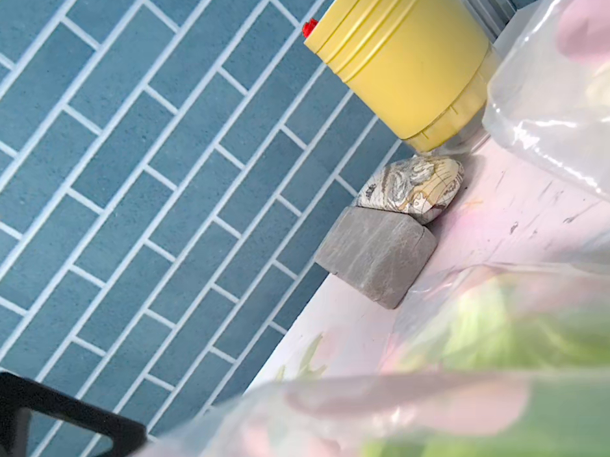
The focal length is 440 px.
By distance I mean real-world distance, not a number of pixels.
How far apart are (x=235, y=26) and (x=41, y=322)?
366 mm

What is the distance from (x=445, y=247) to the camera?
12.55 inches

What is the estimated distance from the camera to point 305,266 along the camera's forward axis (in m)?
0.572

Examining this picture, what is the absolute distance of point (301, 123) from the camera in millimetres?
551

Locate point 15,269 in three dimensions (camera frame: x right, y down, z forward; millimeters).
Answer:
(-289, 44, 527)

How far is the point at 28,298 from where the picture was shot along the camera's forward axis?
0.532 metres

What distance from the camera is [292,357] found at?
448mm

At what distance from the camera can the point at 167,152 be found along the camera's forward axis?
53.5 cm

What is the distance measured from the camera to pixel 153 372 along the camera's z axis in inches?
22.25

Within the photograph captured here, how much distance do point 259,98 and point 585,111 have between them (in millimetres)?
442

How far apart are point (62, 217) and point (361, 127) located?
340 mm

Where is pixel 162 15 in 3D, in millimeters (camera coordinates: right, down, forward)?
(-136, -200, 516)

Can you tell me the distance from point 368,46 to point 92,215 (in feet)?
1.136

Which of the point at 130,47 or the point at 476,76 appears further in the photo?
the point at 130,47

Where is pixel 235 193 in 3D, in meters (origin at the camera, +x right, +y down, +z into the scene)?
(-0.074, -0.035, 0.551)

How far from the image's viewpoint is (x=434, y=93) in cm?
36.0

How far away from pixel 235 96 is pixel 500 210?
349 millimetres

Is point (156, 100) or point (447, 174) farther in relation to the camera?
point (156, 100)

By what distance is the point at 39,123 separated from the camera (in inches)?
20.27

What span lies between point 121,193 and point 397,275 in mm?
338
